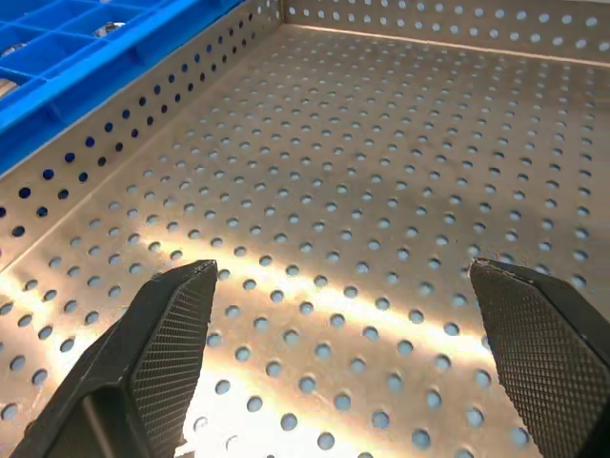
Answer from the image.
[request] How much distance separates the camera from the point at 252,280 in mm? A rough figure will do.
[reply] 230mm.
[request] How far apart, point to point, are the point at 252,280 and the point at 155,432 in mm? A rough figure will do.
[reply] 165mm.
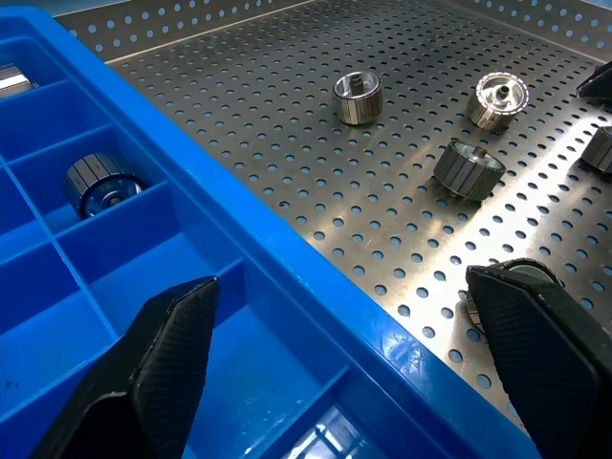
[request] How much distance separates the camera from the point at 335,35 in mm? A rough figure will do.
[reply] 379mm.
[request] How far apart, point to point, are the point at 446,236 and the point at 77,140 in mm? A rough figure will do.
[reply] 207mm.
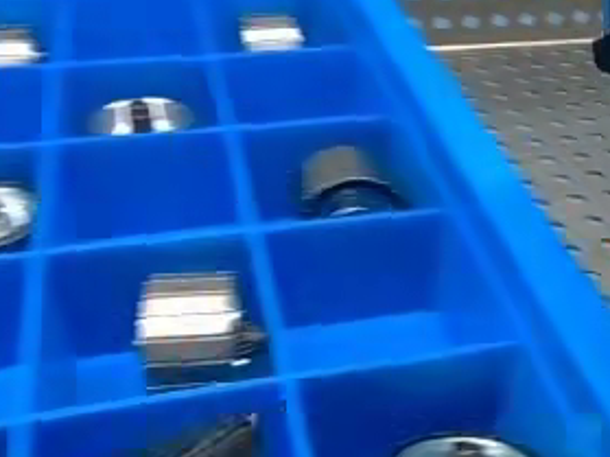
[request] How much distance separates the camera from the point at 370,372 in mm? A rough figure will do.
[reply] 191mm.
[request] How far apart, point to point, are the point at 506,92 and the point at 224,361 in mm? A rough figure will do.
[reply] 303mm.
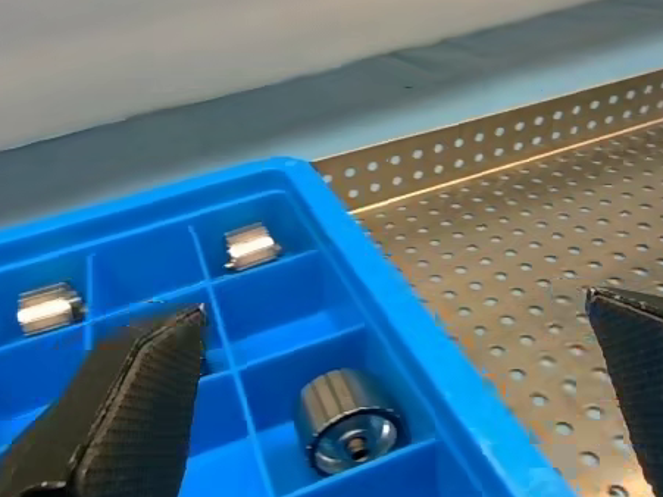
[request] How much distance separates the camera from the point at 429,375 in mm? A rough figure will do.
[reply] 181mm.
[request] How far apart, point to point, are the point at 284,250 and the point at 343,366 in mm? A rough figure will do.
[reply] 102mm.
